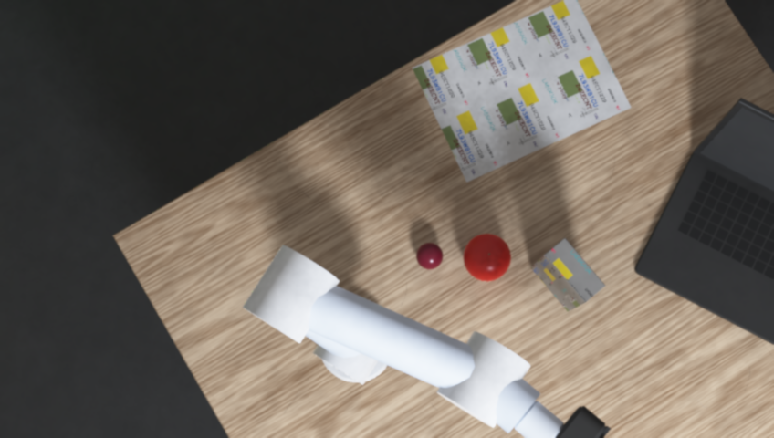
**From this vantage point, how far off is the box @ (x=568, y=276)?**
Looks like 1.74 m.

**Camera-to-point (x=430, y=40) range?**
It's roughly 2.79 m from the lens.

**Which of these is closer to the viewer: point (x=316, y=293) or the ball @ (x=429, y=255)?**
Point (x=316, y=293), by the look of it.

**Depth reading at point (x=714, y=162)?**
1.93 m, roughly.

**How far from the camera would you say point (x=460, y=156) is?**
1.94 m.

